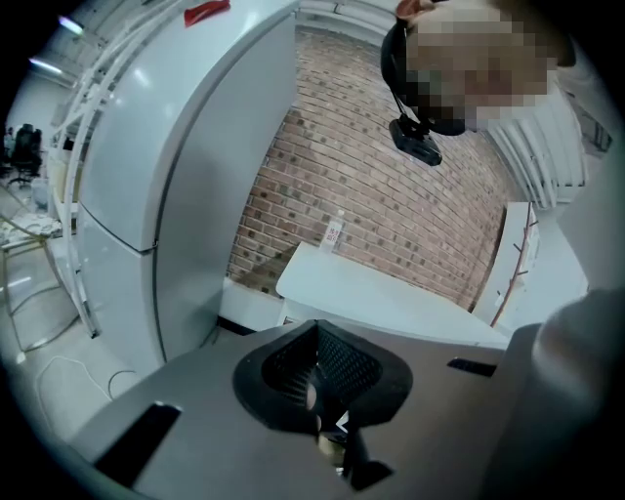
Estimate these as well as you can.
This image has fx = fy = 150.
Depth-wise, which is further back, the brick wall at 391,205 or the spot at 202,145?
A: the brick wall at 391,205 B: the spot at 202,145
A
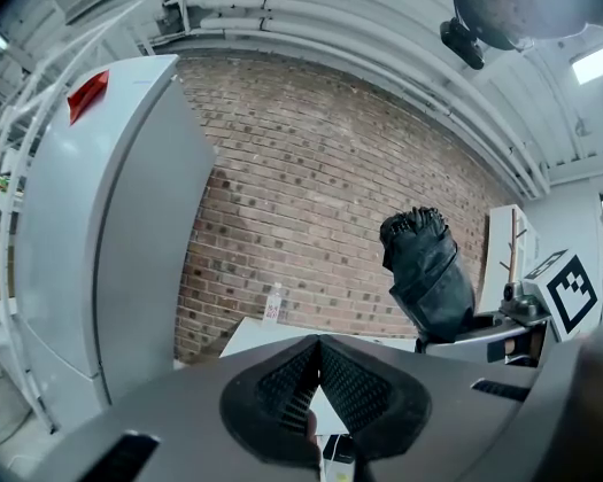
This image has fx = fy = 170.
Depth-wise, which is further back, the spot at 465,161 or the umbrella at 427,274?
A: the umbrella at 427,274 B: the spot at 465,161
B
